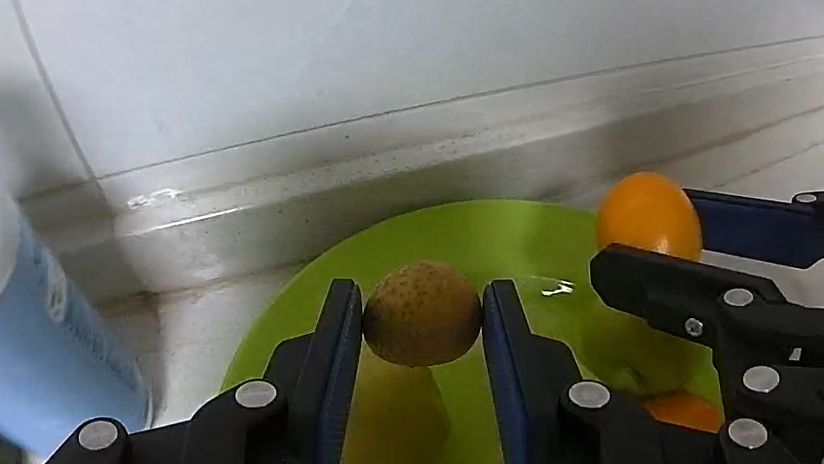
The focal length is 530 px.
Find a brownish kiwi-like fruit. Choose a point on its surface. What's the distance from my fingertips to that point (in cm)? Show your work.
Where the fingertips would meet: at (419, 298), depth: about 13.1 cm
Brownish kiwi-like fruit: at (421, 323), depth: about 11.3 cm
Forward = object depth - fingertip depth = 11.3 - 13.1 = -1.8 cm
Right of the fingertips: about 0.1 cm
Down from the fingertips: about 0.1 cm
Straight-line distance = sqrt(forward^2 + right^2 + down^2) = sqrt((-1.8)^2 + 0.1^2 + 0.1^2) = 1.8 cm
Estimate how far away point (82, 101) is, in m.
0.157
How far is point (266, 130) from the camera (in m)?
0.197
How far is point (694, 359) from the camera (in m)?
0.162
